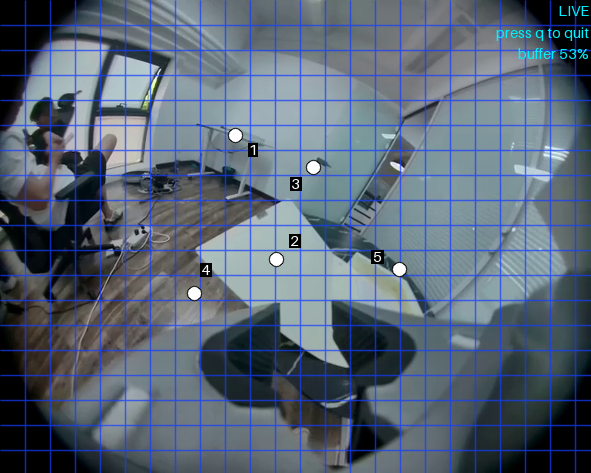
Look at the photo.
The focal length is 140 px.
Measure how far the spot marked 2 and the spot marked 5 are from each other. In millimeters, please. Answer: approximately 757 mm
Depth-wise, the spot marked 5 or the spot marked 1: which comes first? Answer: the spot marked 5
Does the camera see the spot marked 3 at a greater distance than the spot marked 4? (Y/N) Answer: Y
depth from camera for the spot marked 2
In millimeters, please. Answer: approximately 243 mm
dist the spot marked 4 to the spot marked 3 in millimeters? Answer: approximately 2121 mm
